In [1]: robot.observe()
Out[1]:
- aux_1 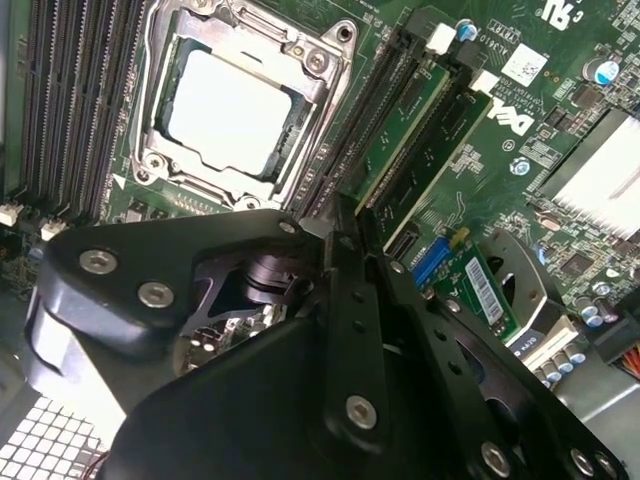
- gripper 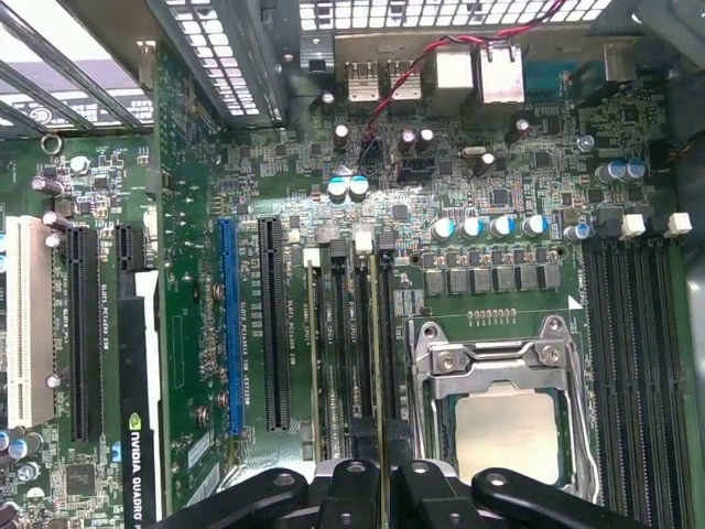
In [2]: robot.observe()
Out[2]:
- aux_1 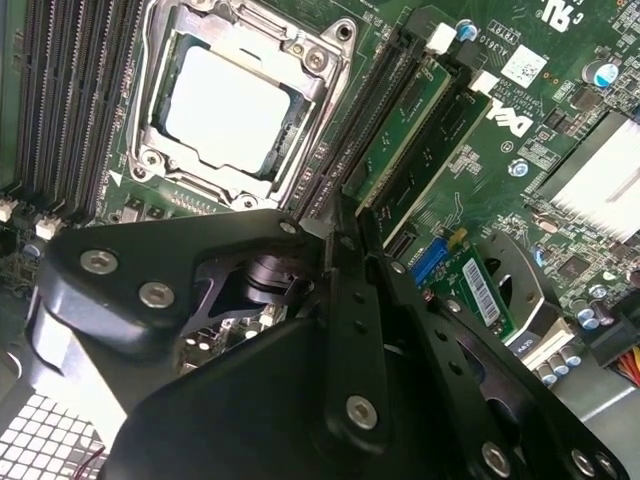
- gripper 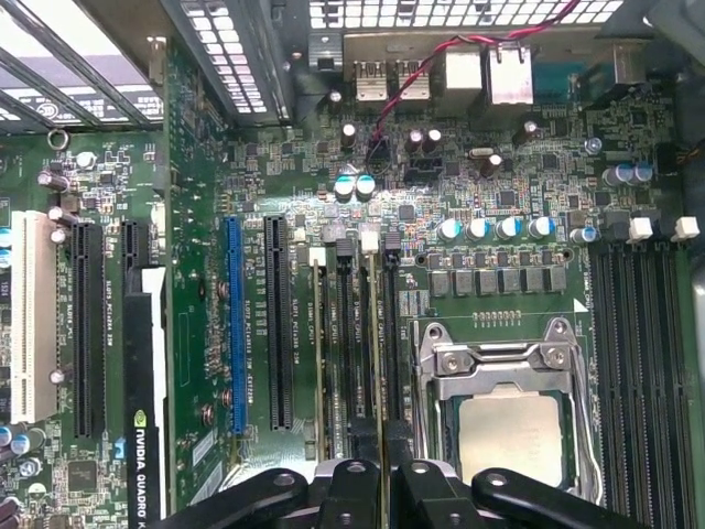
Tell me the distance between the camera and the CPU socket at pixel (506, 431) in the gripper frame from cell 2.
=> 18.3 cm
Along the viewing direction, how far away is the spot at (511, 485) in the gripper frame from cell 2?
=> 10.4 cm
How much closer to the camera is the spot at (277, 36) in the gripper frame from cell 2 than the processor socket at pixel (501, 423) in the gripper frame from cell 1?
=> 3.9 cm
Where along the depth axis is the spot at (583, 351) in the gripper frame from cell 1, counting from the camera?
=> 19.4 cm
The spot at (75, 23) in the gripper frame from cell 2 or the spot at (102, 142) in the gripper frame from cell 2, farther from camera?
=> the spot at (102, 142) in the gripper frame from cell 2
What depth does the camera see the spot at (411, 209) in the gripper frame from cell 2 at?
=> 19.4 cm
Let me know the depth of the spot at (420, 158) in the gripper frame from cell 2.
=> 18.5 cm
